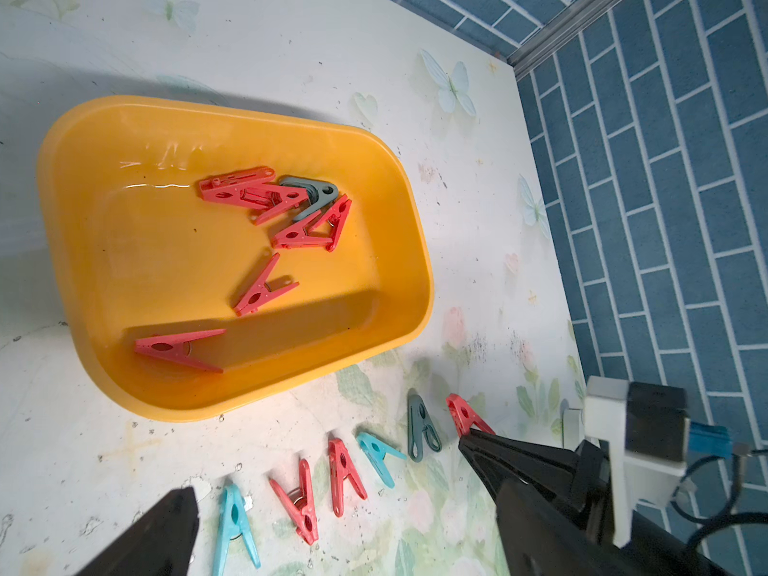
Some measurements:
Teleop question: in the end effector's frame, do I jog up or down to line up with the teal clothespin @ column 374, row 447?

down

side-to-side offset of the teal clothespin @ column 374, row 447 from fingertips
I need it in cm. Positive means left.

-2.4

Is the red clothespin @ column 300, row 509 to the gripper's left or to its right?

left

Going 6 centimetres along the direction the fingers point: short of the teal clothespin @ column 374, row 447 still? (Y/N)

Y

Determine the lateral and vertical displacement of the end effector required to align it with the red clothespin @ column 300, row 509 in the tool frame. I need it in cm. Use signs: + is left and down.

[3.5, 14.9]

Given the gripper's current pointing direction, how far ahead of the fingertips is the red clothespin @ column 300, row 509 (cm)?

9.0

